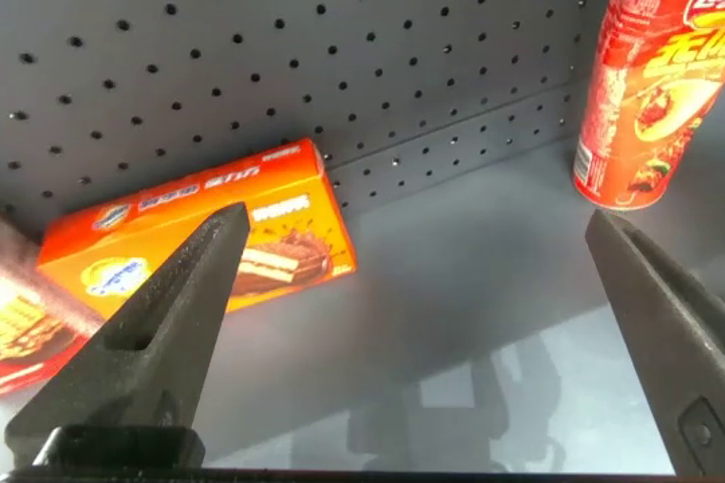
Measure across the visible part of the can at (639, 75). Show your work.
Real span ≈ 8.0 cm
Opposite edges: (598, 52), (704, 114)
Span in pixels = √((704 - 598)² + (114 - 52)²) = 123 px
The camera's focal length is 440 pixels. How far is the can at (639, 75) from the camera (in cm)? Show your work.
Distance from the camera = focal length · real span / span in pixels = 440 · 8.0 / 123 = 28.6 cm
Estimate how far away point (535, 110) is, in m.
0.355
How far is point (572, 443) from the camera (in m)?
0.260
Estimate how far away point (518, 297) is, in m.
0.323
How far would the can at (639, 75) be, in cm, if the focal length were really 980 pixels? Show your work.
Distance from the camera = focal length · real span / span in pixels = 980 · 8.0 / 123 = 63.7 cm
